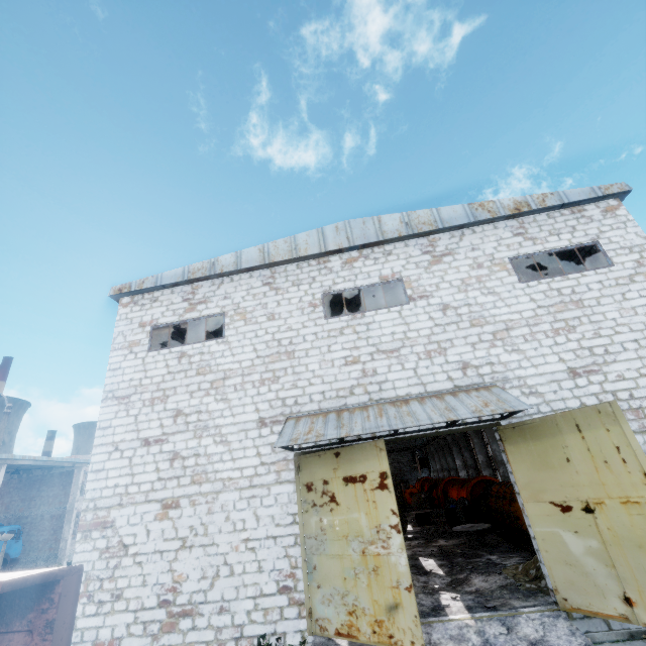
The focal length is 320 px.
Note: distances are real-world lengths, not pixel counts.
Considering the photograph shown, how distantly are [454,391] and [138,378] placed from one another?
1026cm

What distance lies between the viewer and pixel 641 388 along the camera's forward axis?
8.59 m

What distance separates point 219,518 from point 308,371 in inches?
184

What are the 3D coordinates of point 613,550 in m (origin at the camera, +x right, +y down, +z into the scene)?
(5.76, 4.52, 6.41)

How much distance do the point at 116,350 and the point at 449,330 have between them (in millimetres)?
11588

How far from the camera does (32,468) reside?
29.6m

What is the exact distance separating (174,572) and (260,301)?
8161 mm

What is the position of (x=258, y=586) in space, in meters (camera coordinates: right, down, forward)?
(-1.60, 6.57, 8.04)

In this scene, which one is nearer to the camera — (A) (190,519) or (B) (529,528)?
(B) (529,528)

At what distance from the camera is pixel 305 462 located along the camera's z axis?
29.4 feet

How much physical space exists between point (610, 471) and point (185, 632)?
10357mm

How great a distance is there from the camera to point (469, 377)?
941cm

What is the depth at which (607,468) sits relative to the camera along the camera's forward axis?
6.66m

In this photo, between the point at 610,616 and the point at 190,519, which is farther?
the point at 190,519

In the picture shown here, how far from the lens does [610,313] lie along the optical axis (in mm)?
9555

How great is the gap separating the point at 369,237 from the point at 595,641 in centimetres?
1143

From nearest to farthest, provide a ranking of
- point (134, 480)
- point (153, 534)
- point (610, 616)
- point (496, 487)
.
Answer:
point (610, 616) < point (153, 534) < point (134, 480) < point (496, 487)

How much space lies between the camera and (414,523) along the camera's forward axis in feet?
71.4

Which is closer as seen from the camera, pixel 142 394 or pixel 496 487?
pixel 142 394

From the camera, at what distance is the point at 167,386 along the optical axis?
10.8 meters

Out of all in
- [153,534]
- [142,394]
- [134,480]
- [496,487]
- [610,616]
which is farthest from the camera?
[496,487]

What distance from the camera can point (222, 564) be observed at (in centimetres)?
836

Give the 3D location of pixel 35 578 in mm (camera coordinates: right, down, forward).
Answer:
(-2006, 1787, 2256)
